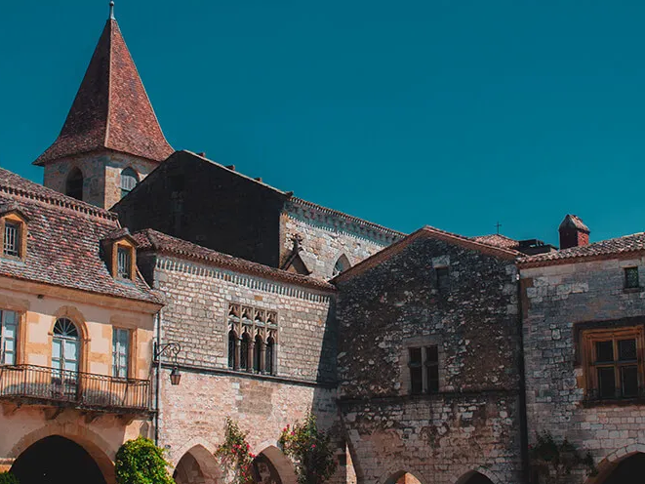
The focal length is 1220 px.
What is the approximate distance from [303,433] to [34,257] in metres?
10.3

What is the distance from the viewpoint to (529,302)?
110ft

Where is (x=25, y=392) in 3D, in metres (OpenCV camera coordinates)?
(-6.57, 3.34, 27.02)

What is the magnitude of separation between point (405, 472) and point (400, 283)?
5480mm

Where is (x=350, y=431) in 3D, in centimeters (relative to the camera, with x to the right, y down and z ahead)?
(84, 561, 3606)

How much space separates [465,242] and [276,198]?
286 inches

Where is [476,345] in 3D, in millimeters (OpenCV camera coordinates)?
(4303, 2901, 34058)

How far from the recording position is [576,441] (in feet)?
105

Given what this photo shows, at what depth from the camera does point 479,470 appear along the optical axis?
33302 mm

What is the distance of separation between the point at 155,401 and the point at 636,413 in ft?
40.2

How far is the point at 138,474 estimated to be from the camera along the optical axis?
28.9 meters

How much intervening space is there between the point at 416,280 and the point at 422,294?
452 millimetres

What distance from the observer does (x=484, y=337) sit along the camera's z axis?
34.0m

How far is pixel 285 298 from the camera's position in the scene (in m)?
35.2

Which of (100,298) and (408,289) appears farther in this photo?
(408,289)

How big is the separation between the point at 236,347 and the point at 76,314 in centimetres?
577

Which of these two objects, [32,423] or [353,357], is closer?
[32,423]

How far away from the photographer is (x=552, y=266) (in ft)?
109

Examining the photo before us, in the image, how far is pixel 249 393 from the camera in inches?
1311

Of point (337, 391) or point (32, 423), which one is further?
point (337, 391)

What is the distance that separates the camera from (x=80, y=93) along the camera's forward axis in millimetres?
48643
